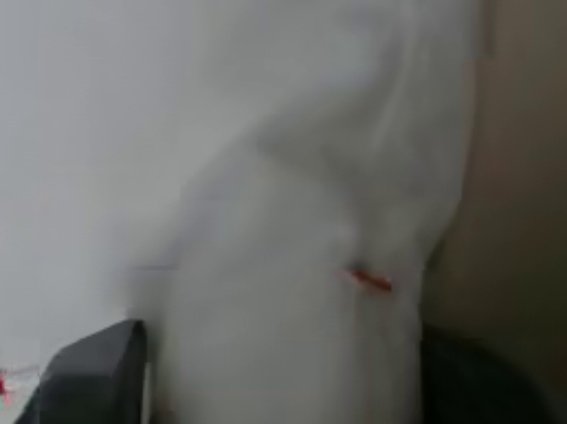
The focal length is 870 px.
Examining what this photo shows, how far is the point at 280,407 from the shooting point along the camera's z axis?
0.074 metres

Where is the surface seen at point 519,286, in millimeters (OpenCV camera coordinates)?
(22, 7, 85)

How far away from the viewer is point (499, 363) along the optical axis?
0.079 metres

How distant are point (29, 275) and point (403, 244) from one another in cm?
5.1

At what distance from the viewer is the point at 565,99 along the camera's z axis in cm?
8.8

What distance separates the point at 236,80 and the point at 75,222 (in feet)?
0.091

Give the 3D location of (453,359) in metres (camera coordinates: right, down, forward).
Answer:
(0.015, 0.013, 0.078)

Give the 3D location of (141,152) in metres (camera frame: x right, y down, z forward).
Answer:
(-0.017, -0.007, 0.100)

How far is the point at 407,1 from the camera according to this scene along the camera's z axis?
0.092 m

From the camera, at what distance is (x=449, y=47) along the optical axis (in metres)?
0.093

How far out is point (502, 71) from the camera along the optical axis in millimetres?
88

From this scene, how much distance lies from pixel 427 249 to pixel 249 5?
32 millimetres

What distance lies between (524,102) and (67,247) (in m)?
0.056

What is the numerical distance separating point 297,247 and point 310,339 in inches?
0.42

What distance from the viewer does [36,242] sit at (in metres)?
0.110

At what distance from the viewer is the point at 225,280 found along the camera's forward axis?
0.086 metres

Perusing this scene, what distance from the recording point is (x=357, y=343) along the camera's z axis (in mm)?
78
